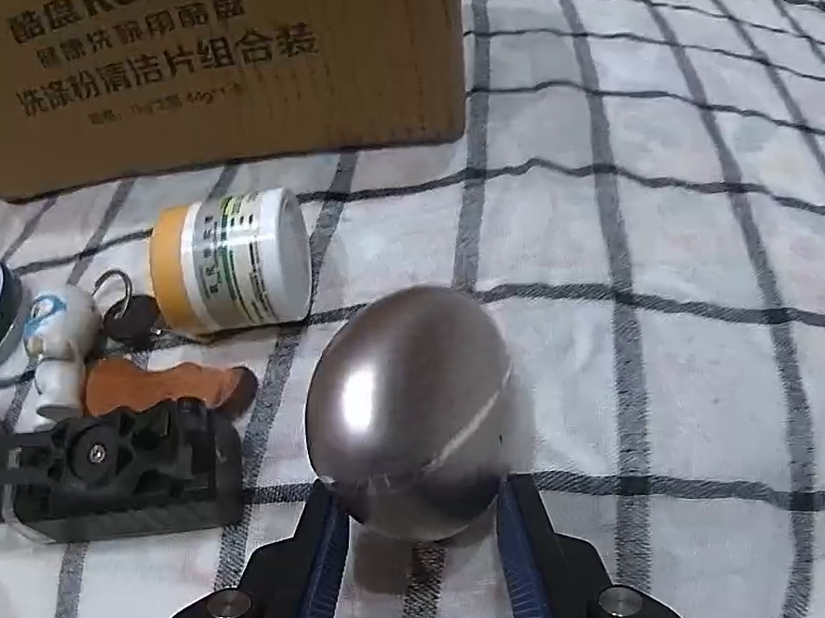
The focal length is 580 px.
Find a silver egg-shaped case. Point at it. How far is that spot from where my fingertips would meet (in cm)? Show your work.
Where the fingertips would meet: pixel (425, 505), depth ≈ 12.9 cm
Silver egg-shaped case: pixel (413, 414), depth ≈ 10.9 cm
Ahead = object depth − fingertip depth = 10.9 − 12.9 = -2.0 cm
Right of the fingertips ≈ -0.2 cm
Down from the fingertips ≈ -2.4 cm
Distance = √(ahead² + right² + down²) = √((-2.0)² + (-0.2)² + (-2.4)²) = 3.1 cm
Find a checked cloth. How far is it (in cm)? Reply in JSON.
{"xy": [788, 310], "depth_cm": 15.6}
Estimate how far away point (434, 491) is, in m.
0.11
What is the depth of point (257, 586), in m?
0.08
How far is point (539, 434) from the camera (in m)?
0.14
